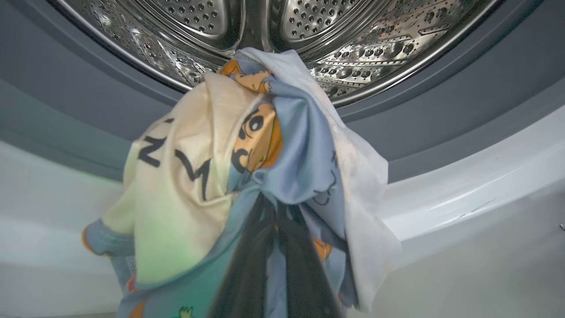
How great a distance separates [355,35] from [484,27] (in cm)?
26.0

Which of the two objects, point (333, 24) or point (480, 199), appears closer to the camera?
point (480, 199)

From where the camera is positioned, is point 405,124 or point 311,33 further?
point 311,33

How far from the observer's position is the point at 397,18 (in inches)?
12.45

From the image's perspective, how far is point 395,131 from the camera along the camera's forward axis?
0.470ft

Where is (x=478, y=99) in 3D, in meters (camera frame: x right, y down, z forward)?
(0.116, -0.032, 0.125)

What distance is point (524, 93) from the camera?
109 mm

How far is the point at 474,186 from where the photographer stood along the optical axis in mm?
168

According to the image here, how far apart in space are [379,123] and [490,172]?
96 mm

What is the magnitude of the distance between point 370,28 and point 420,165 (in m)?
0.315

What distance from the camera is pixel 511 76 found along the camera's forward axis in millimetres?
115

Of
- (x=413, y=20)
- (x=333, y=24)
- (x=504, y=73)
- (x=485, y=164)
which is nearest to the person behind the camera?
(x=504, y=73)

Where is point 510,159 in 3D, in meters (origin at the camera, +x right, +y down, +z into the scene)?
(0.165, 0.004, 0.150)

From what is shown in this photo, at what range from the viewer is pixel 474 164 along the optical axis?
0.149 metres

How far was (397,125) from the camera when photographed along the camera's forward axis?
146 mm

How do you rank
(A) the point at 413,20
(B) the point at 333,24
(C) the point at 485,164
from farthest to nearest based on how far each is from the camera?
1. (B) the point at 333,24
2. (A) the point at 413,20
3. (C) the point at 485,164

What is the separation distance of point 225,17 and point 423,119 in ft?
1.124

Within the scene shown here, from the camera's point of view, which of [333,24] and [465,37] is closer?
[465,37]

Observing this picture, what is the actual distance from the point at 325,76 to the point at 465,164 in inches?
11.01

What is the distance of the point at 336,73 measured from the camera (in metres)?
0.370

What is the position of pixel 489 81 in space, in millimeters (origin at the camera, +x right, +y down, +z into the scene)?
(122, -43, 123)

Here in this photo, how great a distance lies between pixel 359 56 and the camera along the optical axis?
350 mm

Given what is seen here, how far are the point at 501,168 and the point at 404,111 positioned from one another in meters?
0.089
